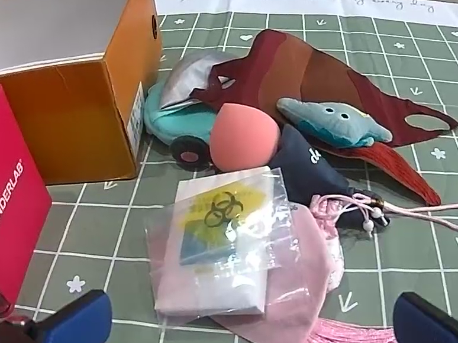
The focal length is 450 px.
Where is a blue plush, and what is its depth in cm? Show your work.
Position in the image: (334, 117)
Endpoints: (283, 98), (376, 142)
Size in pixels = sqrt((376 - 283)^2 + (142 - 98)^2) = 103 px
Real size: about 7.9 cm
Distance = focal length * real size / size in pixels = 450 * 7.9 / 103 = 34.5 cm
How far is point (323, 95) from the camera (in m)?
0.401
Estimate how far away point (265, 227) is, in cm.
26.2
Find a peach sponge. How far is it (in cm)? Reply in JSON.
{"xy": [243, 138], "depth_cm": 30.4}
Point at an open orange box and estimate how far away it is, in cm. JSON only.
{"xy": [71, 100], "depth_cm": 28.7}
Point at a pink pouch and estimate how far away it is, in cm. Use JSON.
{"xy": [296, 282], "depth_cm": 24.8}
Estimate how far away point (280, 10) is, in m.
0.555
